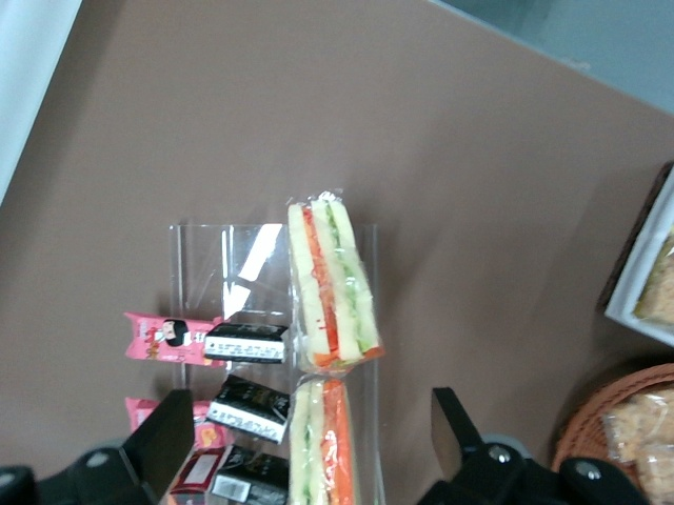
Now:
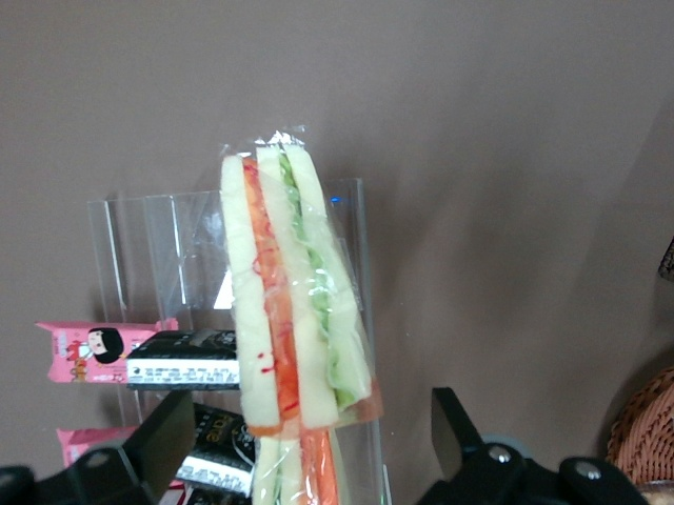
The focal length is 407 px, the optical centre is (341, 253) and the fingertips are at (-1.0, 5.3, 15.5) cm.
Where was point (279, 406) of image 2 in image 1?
[328, 348]
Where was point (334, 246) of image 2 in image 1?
[359, 265]
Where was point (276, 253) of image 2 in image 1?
[325, 266]
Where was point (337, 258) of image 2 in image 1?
[361, 272]
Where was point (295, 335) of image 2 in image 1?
[336, 311]
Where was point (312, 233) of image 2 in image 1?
[346, 256]
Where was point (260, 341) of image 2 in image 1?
[318, 313]
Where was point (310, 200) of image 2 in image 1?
[345, 236]
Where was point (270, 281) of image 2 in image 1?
[322, 282]
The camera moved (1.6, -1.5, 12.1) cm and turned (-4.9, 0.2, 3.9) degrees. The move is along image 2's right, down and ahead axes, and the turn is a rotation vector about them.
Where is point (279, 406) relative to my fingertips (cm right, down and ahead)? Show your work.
Same point in image 1: (328, 348)
Lens distortion: small
Without the rotation = (328, 348) rotated by (4.9, -0.2, -3.9) degrees = (332, 313)
Shift in y = 313 - 406 = -93 px
Pixels from centre = 313 - 253 = 60 px
Depth = (focal length * move down - pixels from centre * move ahead) / shift = (407 * (-1.5) - 60 * 12.1) / (-93) = (-610.5 - 726) / (-93) = -1336.5 / (-93) = 14.4 cm
Right of the camera = (x - centre x) * depth / focal length = (279 - 341) * 14.4 / 407 = -2.2 cm
Down from the camera = (y - centre y) * depth / focal length = (406 - 253) * 14.4 / 407 = 5.4 cm
From the fingertips = (right, down, depth) - fingertips = (-2.2, 5.4, 14.4) - (-1.0, 5.3, 15.5) = (-1.2, 0.1, -1.1) cm
Is that point where the fingertips would close? yes
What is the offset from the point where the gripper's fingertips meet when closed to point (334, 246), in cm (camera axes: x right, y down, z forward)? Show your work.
Same point in image 1: (359, 265)
Lens distortion: small
Without the rotation = (359, 265) rotated by (4.9, -0.2, -3.9) degrees = (357, 229)
Shift in x = 357 - 334 = 23 px
Pixels from centre = 357 - 341 = 16 px
Depth = (focal length * move right - pixels from centre * move ahead) / shift = (407 * 1.6 - 16 * 12.1) / 23 = (651.2 - 193.6) / 23 = 457.6 / 23 = 19.9 cm
Right of the camera = (x - centre x) * depth / focal length = (334 - 341) * 19.9 / 407 = -0.3 cm
Down from the camera = (y - centre y) * depth / focal length = (246 - 253) * 19.9 / 407 = -0.3 cm
From the fingertips = (right, down, depth) - fingertips = (-0.3, -0.3, 19.9) - (-1.0, 5.3, 15.5) = (0.7, -5.6, 4.4) cm
Is that point where the fingertips would close? no
